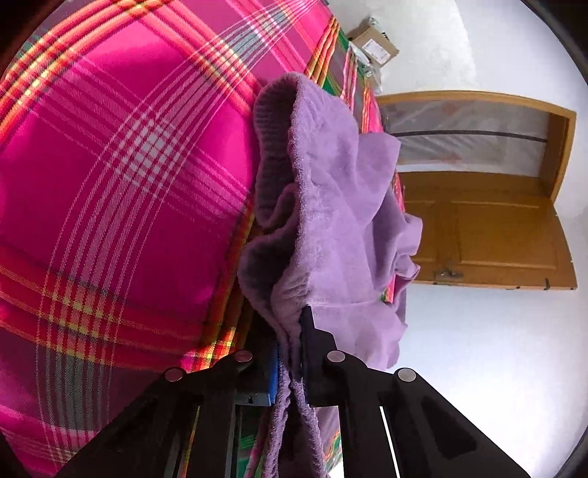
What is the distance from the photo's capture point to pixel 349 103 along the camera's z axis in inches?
9.40

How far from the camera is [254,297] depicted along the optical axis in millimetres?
105

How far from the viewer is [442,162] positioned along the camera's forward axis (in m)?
1.476

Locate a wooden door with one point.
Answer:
(489, 228)

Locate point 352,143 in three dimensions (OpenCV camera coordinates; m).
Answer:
(0.044, -0.081, 0.150)

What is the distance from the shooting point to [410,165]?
1.650 m

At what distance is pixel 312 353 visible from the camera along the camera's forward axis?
8.2 cm

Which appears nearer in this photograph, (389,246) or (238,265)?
(238,265)

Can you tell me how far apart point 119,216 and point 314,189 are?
0.294ft

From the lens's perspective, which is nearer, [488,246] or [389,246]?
[389,246]

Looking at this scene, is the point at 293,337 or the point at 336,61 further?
the point at 336,61

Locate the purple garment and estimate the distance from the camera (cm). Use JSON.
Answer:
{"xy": [331, 206], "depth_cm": 12.5}

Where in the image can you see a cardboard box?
[375, 44]

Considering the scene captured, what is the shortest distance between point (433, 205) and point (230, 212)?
168.9cm

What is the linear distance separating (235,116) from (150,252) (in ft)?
0.264

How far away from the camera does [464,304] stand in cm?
114.8

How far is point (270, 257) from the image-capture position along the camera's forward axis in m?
0.111

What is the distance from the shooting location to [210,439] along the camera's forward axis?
0.041 m

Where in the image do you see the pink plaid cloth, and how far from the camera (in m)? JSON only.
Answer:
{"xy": [121, 154], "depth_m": 0.059}

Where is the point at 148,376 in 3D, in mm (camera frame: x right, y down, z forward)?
(-59, 51, 69)
